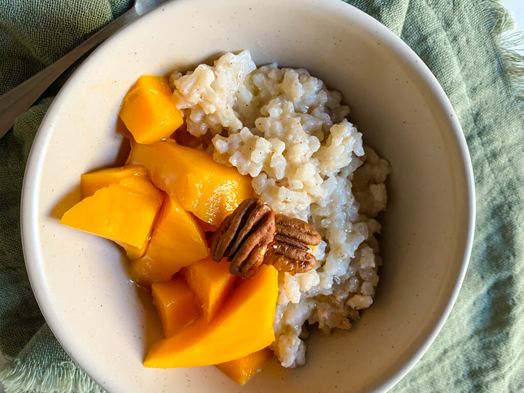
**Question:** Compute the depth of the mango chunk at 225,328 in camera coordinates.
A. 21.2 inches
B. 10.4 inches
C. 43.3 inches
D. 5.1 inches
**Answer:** B. 10.4 inches

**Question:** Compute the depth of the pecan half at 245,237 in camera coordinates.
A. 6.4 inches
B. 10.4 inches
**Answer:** B. 10.4 inches

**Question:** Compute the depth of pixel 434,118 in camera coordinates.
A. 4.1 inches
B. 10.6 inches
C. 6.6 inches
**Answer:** B. 10.6 inches

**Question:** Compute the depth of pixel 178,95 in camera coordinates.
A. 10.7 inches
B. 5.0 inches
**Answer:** A. 10.7 inches

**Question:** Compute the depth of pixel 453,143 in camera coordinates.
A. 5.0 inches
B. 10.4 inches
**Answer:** B. 10.4 inches

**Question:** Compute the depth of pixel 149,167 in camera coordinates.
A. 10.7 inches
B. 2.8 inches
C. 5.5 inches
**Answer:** A. 10.7 inches

